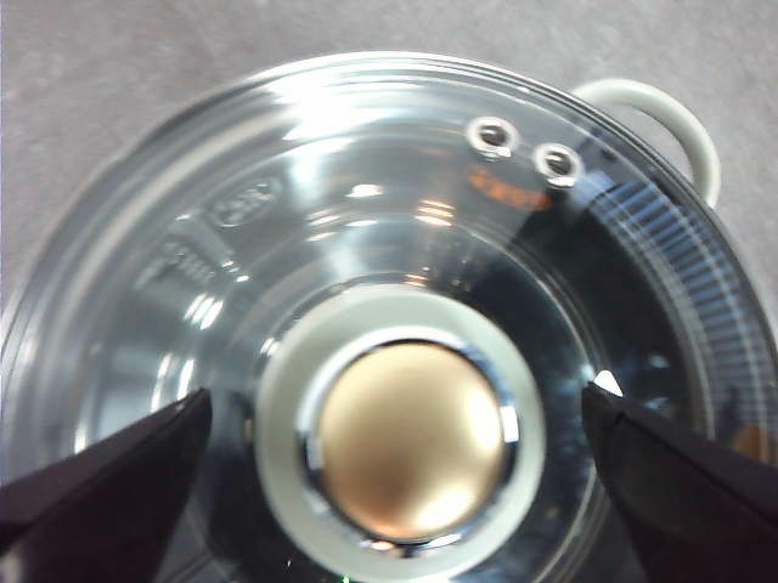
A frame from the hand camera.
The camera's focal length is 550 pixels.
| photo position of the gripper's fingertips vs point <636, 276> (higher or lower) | Lower. |
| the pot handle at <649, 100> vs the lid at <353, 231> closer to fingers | The lid. |
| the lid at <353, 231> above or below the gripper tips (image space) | Above. |
